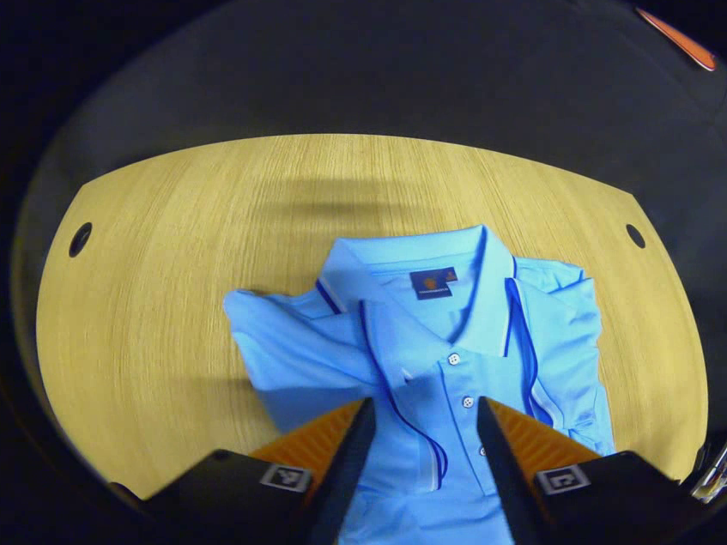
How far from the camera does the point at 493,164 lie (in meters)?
0.32

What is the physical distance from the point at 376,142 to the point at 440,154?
3.29 inches

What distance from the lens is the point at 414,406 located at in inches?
6.45

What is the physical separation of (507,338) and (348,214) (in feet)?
0.61

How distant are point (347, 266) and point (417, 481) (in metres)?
0.18

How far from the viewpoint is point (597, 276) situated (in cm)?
24.0

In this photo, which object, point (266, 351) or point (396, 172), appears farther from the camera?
point (396, 172)

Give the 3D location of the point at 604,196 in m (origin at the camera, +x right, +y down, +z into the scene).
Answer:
(0.418, -0.171, 0.333)

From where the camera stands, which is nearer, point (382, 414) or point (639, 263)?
point (382, 414)

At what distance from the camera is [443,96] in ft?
0.80

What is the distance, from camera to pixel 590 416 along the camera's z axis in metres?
0.14

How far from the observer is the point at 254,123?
27.4cm

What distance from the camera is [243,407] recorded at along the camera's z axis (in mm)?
162

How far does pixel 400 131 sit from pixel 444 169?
83mm

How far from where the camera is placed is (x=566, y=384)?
16.3 cm

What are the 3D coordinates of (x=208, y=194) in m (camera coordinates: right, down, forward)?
(-0.173, -0.095, 0.253)

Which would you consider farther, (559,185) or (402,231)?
(559,185)

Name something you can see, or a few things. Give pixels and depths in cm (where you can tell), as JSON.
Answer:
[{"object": "light blue polo shirt", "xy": [435, 352], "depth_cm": 18.3}, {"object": "wooden table", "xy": [160, 301]}]
